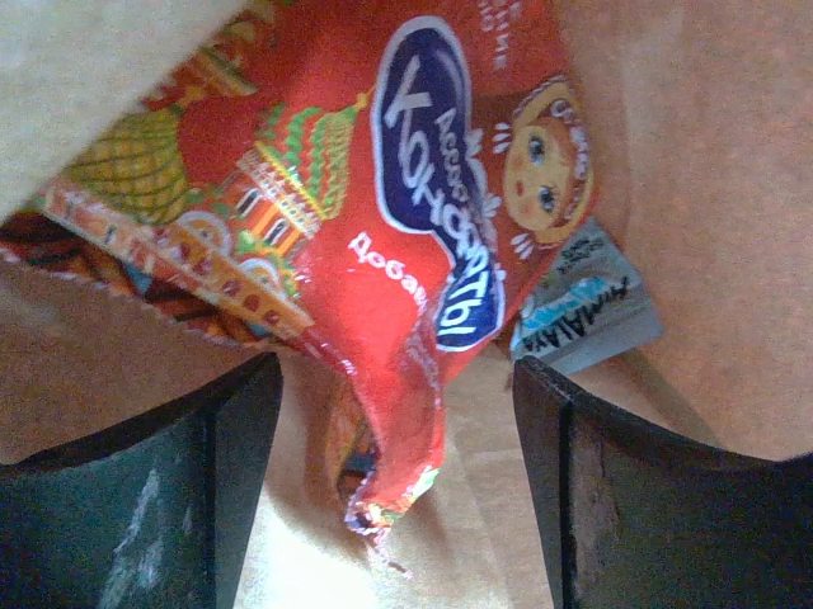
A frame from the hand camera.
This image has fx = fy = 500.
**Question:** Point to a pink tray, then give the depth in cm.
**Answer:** I can't see the pink tray here.

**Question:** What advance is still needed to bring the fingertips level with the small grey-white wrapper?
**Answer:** Still 10.0 cm.

